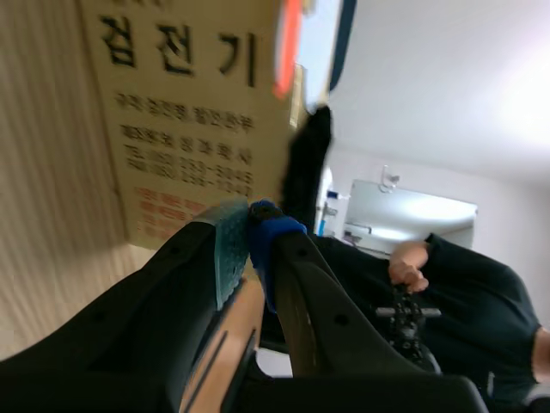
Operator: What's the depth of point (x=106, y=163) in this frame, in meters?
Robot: 0.190 meters or so.
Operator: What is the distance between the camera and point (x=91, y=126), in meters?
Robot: Estimated at 0.175 meters.
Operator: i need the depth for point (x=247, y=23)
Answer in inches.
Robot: I'd estimate 5.1 inches.
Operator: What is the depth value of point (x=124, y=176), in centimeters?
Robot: It's roughly 19.5 centimeters from the lens.
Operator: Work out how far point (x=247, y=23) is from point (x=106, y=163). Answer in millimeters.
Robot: approx 115 millimeters
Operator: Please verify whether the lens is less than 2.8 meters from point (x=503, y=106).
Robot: Yes
